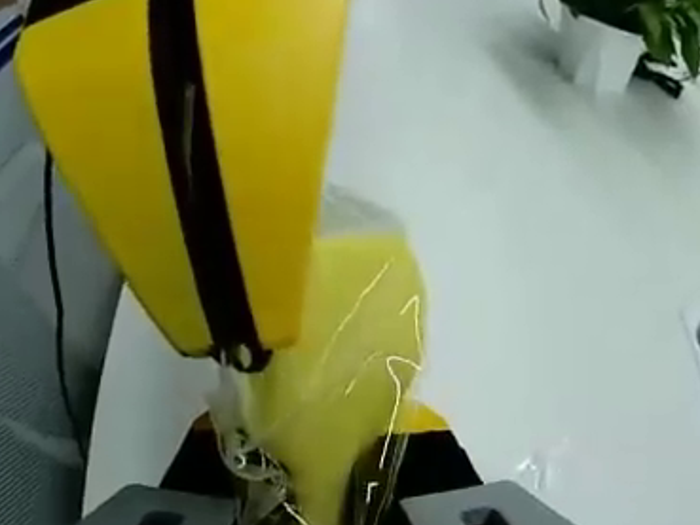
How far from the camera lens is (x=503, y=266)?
36.5cm

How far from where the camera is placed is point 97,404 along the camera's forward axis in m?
0.299

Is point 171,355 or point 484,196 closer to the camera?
point 171,355

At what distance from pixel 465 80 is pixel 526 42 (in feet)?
0.746

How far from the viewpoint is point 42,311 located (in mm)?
296

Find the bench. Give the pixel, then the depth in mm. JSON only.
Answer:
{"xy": [564, 262], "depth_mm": 361}

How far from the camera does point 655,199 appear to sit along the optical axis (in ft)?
1.305

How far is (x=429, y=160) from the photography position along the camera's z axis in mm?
451

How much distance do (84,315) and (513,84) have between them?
65.6cm

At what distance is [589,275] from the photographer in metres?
0.350

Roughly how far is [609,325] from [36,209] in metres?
0.554

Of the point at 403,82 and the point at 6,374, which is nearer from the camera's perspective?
the point at 6,374

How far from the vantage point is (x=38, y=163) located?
0.298m

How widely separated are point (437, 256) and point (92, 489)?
38.4cm

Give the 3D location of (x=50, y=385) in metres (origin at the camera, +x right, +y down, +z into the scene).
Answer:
(-0.271, 0.124, 0.282)

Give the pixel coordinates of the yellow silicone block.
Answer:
(344, 357)

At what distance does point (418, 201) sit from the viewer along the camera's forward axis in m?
0.416

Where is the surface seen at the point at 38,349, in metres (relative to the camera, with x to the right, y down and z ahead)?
(-0.280, 0.090, 0.280)

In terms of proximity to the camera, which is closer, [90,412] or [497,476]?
[497,476]
